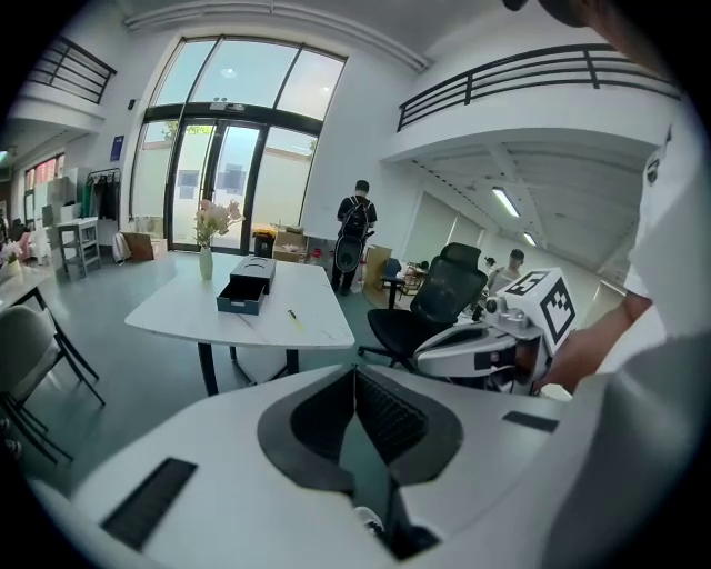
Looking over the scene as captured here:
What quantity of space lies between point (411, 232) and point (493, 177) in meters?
2.09

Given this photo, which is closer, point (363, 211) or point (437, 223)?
point (363, 211)

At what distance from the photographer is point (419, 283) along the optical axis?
168.57 inches

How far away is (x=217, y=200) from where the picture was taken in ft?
7.60

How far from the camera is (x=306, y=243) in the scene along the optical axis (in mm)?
2594

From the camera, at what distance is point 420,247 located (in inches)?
162.22

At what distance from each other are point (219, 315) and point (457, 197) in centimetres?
514.9

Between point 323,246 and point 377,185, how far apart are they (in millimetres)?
1650

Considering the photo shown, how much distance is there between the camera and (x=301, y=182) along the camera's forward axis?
2.77 metres

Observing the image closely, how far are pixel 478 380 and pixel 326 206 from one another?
10.511 feet

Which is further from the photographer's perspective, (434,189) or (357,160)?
(434,189)

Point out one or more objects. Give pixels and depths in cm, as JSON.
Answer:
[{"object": "box", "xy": [248, 286], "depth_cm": 55.7}]

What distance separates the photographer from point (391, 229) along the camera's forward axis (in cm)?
353.5

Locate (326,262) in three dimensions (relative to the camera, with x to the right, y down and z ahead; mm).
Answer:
(-473, -329, 2661)

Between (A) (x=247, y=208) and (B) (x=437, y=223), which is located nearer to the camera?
(A) (x=247, y=208)

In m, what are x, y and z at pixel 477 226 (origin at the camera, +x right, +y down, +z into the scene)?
(3.858, -1.815, 4.495)

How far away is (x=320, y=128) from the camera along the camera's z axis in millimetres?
2368

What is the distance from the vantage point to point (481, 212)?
4283 millimetres
